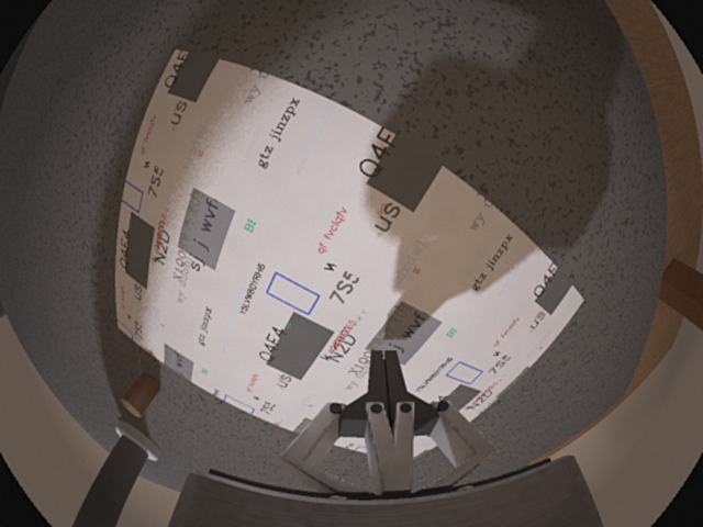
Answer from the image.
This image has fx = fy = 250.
Q1. Between the cylinder located at x=141, y=394 and the spot at x=549, y=155, what's closest to the camera?
A1. spot at x=549, y=155

Q2. Does the spot at x=591, y=225 sit beyond the 19 cm mark from the camera? Reply YES or NO.
A2. NO

Q3. Work out how far the spot at x=241, y=36 is from the cylinder located at x=141, y=394. (Unit: cm) Round it. Leave out the unit.
A3. 26

Q4. Can you tell how far the spot at x=484, y=165 is from the camera? (Unit: cm) Round it. Leave out the unit.
A4. 10

Q5. What's the distance to the spot at x=404, y=176 from the camera position? (Unit: cm) Round it. Leave out the unit.
A5. 10

